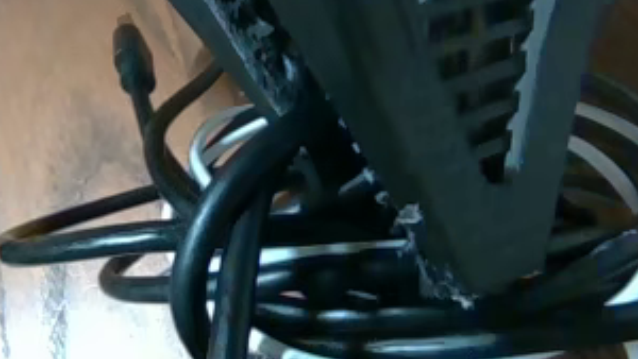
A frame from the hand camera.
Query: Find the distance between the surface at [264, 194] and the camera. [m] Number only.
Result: 0.091
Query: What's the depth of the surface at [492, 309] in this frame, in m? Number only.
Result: 0.097
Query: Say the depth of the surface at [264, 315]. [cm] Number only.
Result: 9.6
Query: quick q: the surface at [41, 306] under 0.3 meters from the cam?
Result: yes
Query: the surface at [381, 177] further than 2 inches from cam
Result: yes
